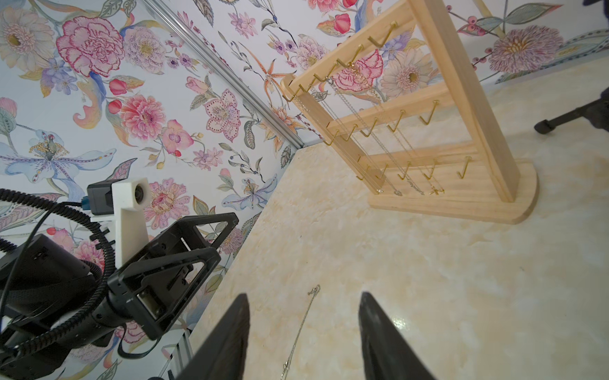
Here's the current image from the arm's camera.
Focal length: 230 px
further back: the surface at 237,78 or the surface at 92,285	surface at 237,78
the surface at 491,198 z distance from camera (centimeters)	31
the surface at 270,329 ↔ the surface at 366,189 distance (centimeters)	35
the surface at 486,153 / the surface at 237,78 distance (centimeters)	83
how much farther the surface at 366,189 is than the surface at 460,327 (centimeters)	25
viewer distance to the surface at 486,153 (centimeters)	25
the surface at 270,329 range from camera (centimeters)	50
